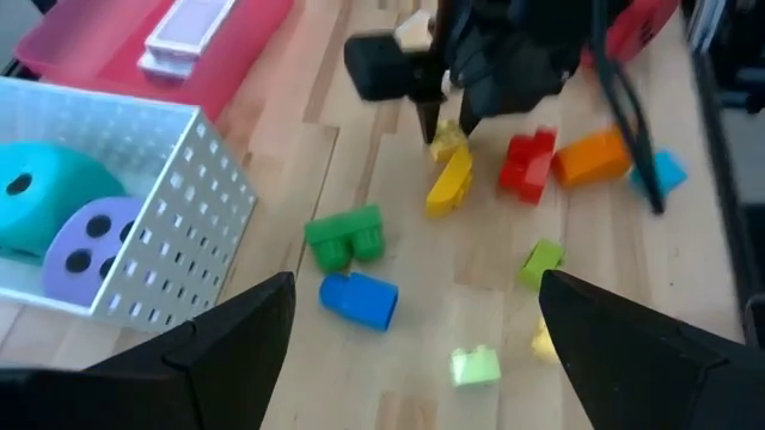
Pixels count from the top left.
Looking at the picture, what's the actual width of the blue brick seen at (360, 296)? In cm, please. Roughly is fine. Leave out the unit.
3
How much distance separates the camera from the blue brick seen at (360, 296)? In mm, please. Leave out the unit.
292
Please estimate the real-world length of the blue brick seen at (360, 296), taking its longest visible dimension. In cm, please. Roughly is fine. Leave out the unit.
6
